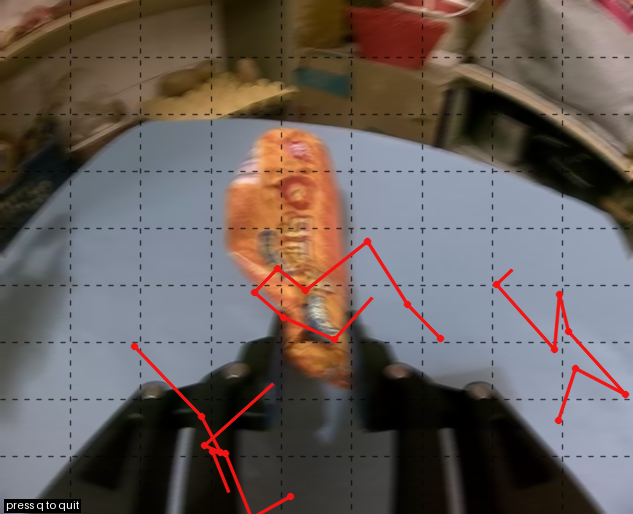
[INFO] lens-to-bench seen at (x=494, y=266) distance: 16.4 cm.
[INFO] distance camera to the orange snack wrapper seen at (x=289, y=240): 12.6 cm.
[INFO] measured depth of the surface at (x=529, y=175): 52.5 cm.
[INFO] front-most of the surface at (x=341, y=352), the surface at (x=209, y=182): The surface at (x=341, y=352).
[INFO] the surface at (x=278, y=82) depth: 55.8 cm.
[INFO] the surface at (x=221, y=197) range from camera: 20.2 cm.
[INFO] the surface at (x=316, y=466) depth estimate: 9.5 cm.
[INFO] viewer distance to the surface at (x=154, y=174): 22.7 cm.
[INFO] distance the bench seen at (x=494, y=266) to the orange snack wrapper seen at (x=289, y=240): 14.2 cm.
